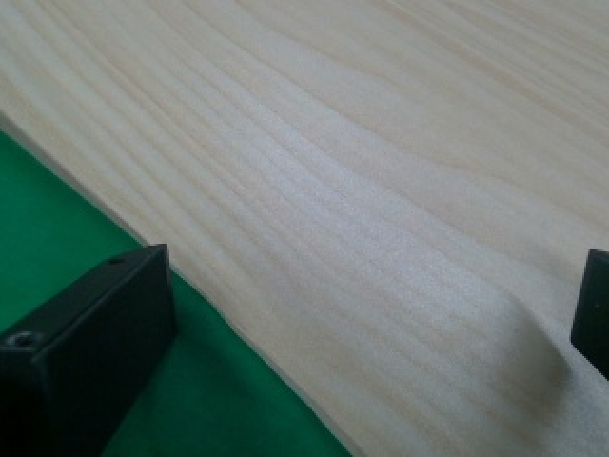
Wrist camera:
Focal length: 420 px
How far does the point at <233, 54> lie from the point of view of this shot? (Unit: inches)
5.5 in.
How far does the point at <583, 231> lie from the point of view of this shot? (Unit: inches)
4.3 in.
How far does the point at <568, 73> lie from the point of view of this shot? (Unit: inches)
5.4 in.
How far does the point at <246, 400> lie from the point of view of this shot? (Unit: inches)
3.6 in.
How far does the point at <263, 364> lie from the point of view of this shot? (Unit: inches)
3.7 in.
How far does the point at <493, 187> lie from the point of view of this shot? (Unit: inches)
4.6 in.
